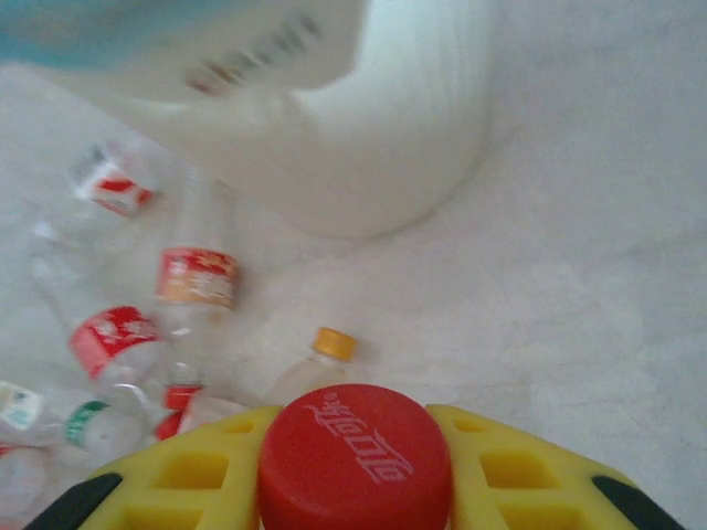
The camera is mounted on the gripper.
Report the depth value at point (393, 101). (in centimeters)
19.3 cm
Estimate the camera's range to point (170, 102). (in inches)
6.1 in
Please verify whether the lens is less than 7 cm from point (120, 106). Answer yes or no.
No
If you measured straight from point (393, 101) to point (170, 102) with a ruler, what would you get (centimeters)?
9.4 cm
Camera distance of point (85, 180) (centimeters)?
41.0 cm
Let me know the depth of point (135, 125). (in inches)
7.0 in
